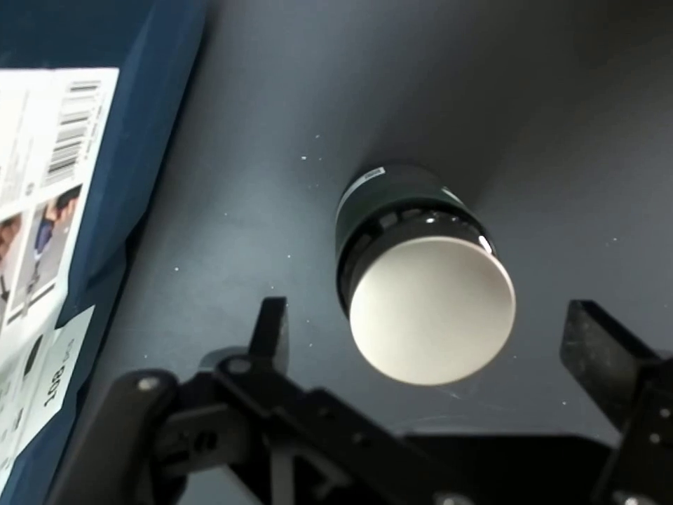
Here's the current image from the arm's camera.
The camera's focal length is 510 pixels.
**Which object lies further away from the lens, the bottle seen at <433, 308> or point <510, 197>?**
point <510, 197>

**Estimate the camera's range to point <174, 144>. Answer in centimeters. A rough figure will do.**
27

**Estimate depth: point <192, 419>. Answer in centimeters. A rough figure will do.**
11

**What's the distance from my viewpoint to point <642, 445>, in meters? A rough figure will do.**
0.08

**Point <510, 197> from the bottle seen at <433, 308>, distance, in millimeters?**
135

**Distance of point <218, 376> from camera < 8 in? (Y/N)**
Y

